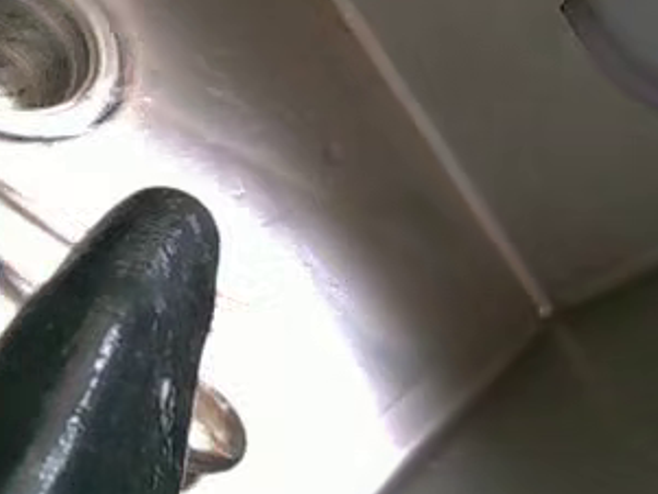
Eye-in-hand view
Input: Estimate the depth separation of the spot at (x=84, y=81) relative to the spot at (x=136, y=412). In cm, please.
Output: 33.9 centimeters
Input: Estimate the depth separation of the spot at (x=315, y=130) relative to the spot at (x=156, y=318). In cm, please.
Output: 39.9 centimeters
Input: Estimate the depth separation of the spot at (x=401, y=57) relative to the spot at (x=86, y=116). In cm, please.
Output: 11.2 centimeters
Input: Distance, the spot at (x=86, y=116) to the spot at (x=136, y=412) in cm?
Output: 35.4 centimeters
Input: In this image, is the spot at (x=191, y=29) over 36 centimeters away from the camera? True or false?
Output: true
